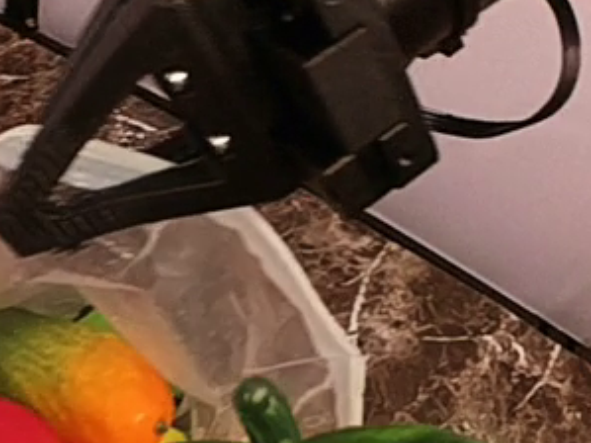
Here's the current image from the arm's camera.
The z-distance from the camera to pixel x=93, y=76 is 15.3 cm.
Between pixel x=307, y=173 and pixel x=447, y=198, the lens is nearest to pixel x=307, y=173.
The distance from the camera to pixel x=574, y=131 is 52.0 cm.
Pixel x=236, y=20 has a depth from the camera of 15.1 cm.
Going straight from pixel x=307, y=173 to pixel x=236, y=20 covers 4.1 cm.
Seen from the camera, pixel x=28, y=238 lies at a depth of 17.2 cm.
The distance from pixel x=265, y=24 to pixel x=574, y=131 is 43.7 cm.
